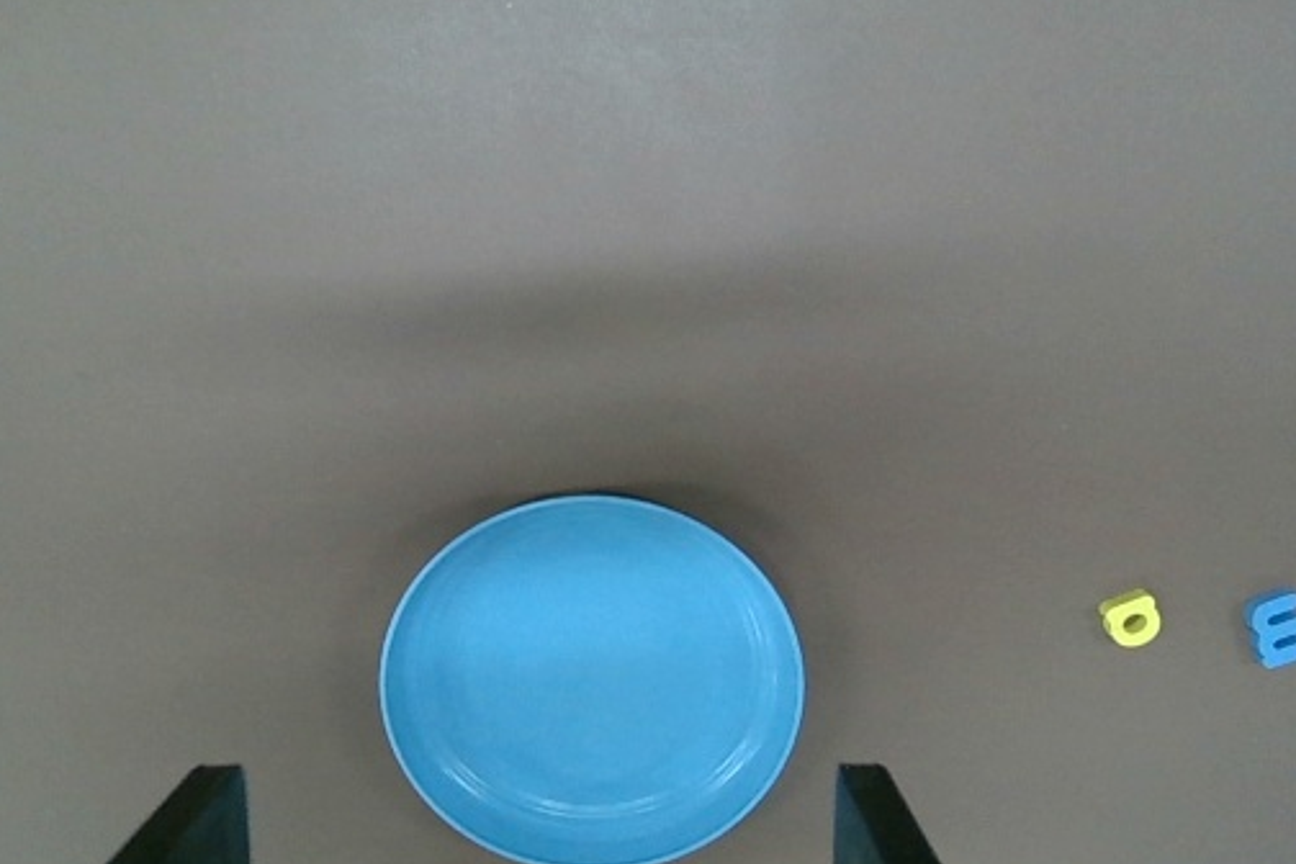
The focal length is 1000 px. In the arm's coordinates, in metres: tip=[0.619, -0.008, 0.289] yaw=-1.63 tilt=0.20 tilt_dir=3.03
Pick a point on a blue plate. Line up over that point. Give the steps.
Blue plate: pixel (595, 669)
Spot straight below the gripper: (589, 361)
Offset right in the image ≈ -0.001 m
Offset up in the image ≈ -0.150 m
Image right, in the arm's axes = (cos(yaw), sin(yaw)) = (cos(-1.63), sin(-1.63)) = (-0.059, -0.998)
Image up, in the arm's axes = (-sin(yaw), cos(yaw)) = (0.998, -0.059)
Move = offset right × image right + offset up × image up = -0.001 × (-0.059, -0.998) + (-0.150) × (0.998, -0.059) = (-0.150, 0.010) m
New position = tip + move = (0.619, -0.008) + (-0.150, 0.010) = (0.469, 0.002) m
Length of the move = √((-0.150)² + 0.010²) = 0.150 m
Already lined up (within 0.02 m)? 0.150 ≥ 0.02, so no
